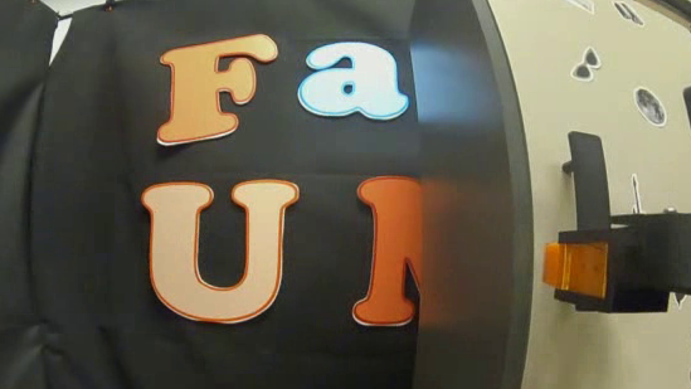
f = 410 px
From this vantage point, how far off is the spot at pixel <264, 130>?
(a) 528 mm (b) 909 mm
b
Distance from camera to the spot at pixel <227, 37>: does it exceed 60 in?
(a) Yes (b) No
b
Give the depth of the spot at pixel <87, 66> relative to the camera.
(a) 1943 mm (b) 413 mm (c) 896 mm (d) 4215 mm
c
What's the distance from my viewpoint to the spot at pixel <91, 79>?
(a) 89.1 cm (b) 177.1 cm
a
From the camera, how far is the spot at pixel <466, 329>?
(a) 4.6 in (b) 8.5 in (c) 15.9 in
c
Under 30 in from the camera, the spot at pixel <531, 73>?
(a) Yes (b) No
a
